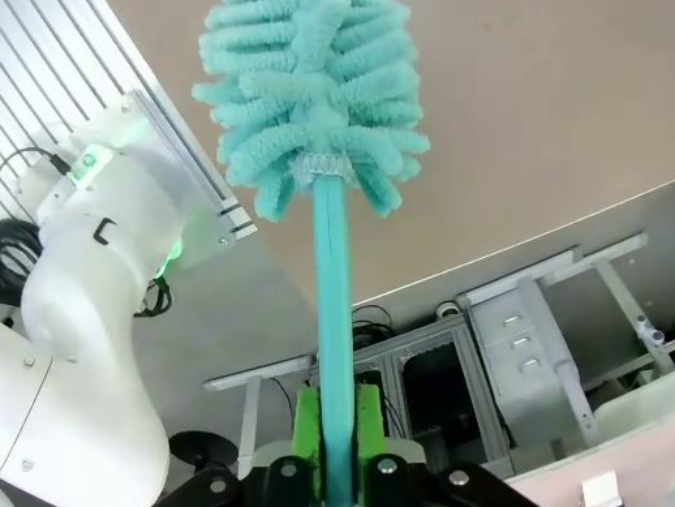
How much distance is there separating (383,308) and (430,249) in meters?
1.574

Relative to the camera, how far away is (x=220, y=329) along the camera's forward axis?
1.834 m

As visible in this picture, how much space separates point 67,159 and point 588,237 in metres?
1.758

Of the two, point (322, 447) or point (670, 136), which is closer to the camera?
point (322, 447)

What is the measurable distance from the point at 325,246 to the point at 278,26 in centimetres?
6.8

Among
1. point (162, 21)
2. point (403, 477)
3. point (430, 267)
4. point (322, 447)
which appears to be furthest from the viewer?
point (430, 267)

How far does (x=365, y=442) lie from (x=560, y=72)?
369mm

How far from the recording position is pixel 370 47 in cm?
13.1

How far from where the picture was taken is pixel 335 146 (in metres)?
0.130

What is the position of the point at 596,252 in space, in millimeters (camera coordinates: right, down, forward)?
(1040, -17, 1721)

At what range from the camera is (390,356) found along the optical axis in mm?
1901

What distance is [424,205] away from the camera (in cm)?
44.3

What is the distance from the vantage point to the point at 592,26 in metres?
0.331

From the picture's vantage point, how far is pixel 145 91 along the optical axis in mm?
499

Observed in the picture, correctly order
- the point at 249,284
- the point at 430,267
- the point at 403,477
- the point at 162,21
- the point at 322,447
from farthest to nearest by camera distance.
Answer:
the point at 249,284 > the point at 430,267 > the point at 162,21 > the point at 322,447 > the point at 403,477

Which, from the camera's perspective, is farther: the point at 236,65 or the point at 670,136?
the point at 670,136

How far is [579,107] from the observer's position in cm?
37.5

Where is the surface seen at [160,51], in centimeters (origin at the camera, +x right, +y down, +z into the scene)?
(-14.5, -17.3, 35.8)

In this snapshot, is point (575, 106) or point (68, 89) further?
point (68, 89)

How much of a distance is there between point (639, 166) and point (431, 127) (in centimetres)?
21.8

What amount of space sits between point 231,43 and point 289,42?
19 millimetres

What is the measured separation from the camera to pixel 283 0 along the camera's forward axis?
13.2 cm

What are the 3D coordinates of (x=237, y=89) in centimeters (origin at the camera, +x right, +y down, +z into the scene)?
(-2.9, -5.0, 13.6)
